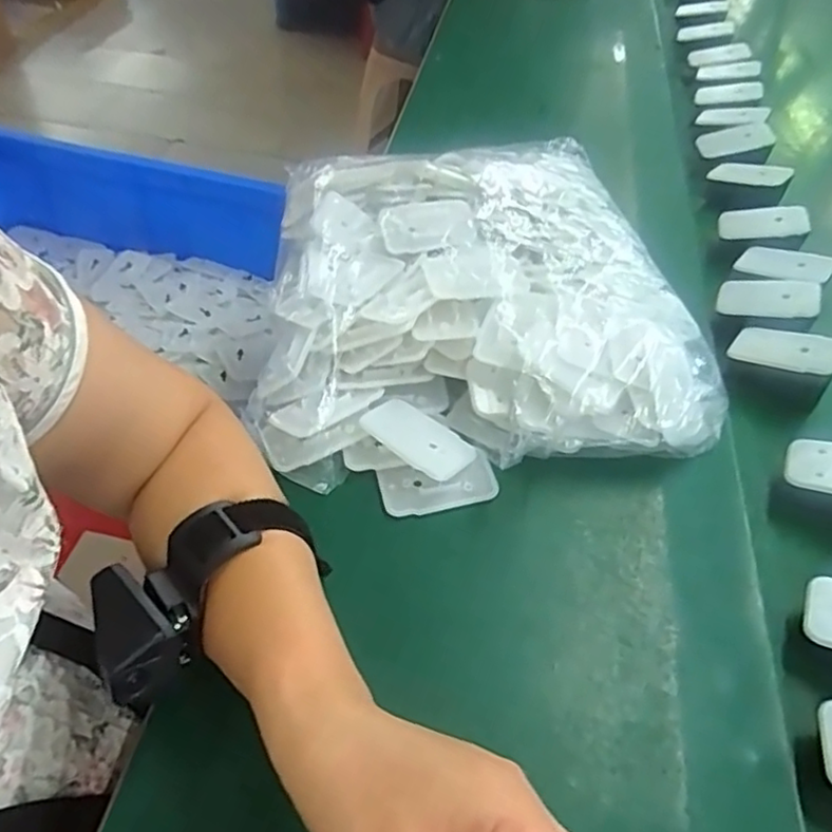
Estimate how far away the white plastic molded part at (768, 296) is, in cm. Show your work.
Endpoints: (716, 299), (821, 300)
Real span ≈ 7.8 cm
Apparent span = √((821 - 716)² + (300 - 299)²) = 105 px
Focal length ≈ 680 px
Distance = focal length × real span / apparent span = 680 × 7.8 / 105 = 50.5 cm
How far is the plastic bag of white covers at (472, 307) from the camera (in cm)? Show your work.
Endpoints: (247, 399), (726, 396)
Real span ≈ 34.6 cm
Apparent span = √((726 - 247)² + (399 - 396)²) = 479 px
Distance = focal length × real span / apparent span = 680 × 34.6 / 479 = 49.1 cm
